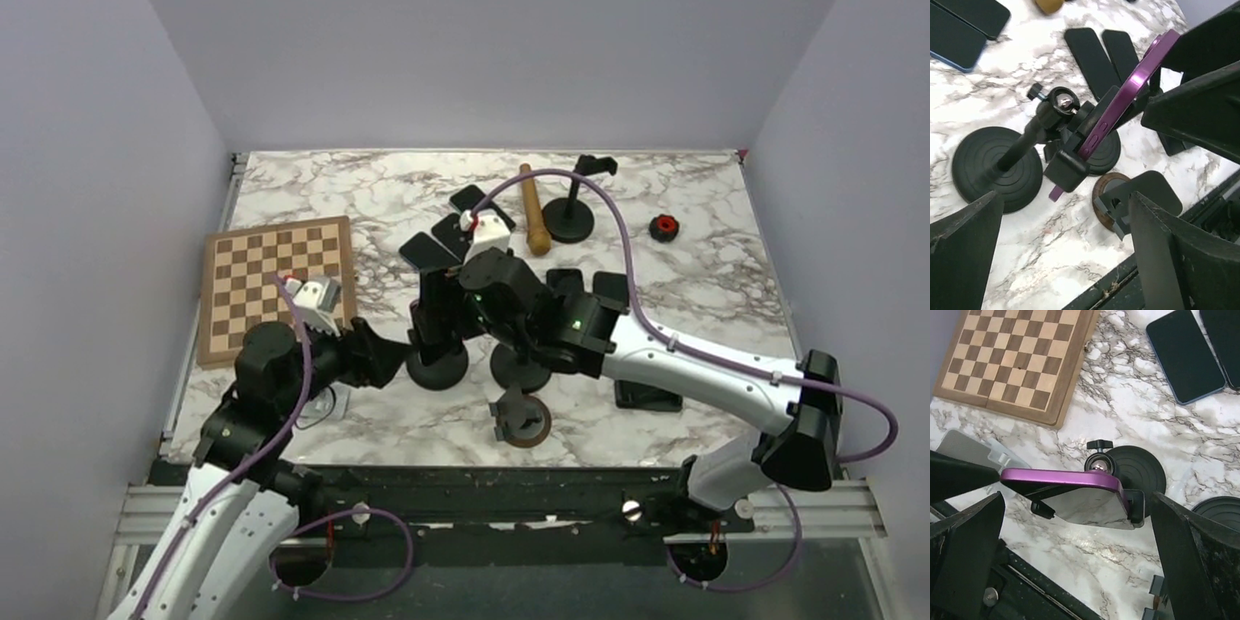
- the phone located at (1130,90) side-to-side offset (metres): 0.032 right
